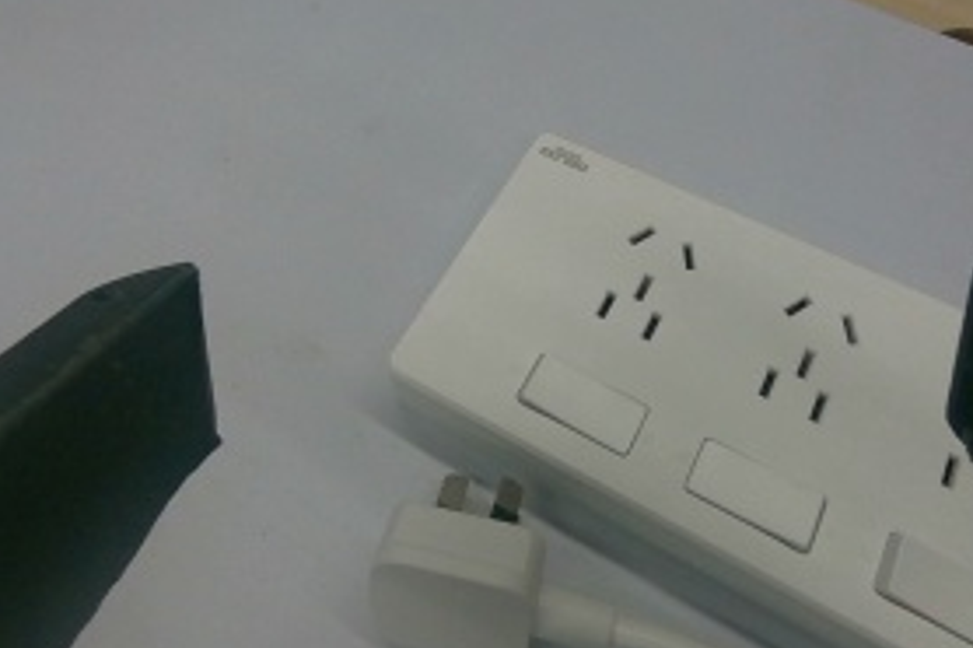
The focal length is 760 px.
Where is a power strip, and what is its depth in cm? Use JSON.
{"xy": [659, 362], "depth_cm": 19.0}
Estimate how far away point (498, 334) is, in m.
0.195
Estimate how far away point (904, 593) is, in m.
0.161
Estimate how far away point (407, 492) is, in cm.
19.9
